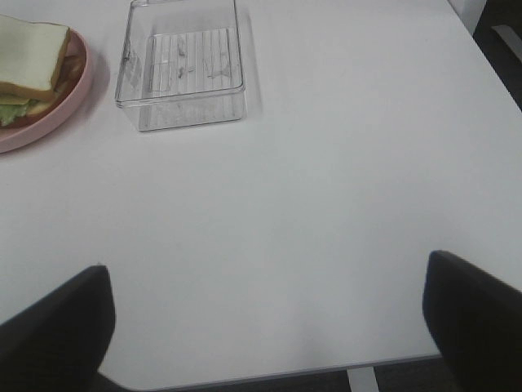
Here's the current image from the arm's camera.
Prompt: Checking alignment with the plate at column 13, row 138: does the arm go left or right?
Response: Left

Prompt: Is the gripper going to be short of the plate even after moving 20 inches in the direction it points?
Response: No

